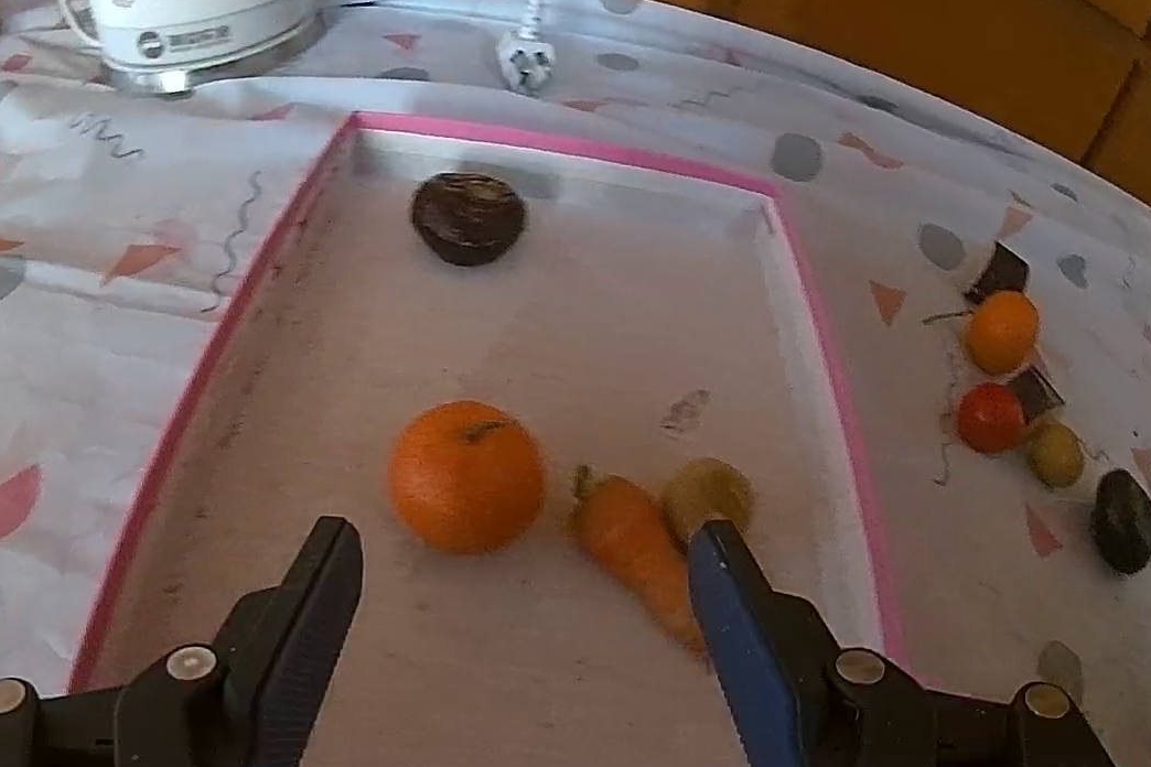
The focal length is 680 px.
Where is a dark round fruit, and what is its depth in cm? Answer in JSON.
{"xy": [468, 216], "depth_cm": 23.9}
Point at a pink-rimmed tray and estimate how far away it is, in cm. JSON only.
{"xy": [829, 379], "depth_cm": 20.2}
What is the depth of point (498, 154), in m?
0.278
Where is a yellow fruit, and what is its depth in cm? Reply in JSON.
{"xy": [1056, 452], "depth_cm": 21.9}
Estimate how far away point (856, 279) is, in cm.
29.6
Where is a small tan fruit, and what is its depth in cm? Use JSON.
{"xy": [707, 490], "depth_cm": 17.5}
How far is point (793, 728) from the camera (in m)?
0.065
